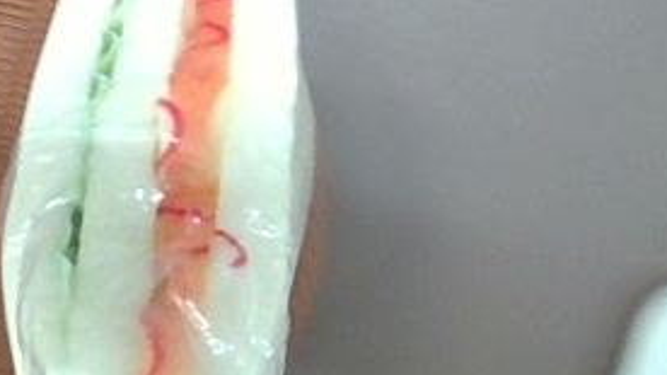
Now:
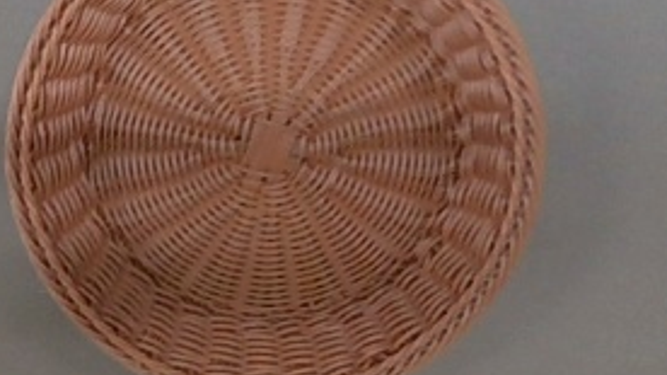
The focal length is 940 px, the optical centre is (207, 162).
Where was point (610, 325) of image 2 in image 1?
out of view
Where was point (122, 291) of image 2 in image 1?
out of view
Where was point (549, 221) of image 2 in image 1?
out of view
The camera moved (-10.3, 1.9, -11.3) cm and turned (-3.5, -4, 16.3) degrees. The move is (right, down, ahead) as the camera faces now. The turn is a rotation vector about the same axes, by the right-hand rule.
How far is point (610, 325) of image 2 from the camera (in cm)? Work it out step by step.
In image 1: out of view, so can't triangulate
Estimated depth ≈ 58.1 cm
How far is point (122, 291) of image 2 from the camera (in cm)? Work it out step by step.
In image 1: out of view, so can't triangulate
Estimated depth ≈ 56.1 cm
